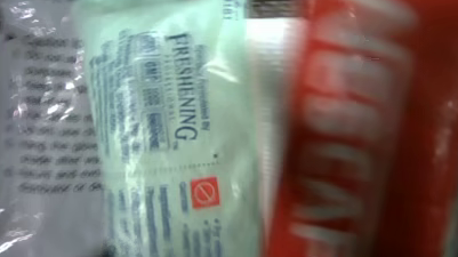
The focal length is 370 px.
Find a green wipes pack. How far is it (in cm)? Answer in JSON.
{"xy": [167, 77], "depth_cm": 6.9}
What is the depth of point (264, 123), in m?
0.07
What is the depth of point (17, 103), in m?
0.08
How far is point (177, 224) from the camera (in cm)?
6.8
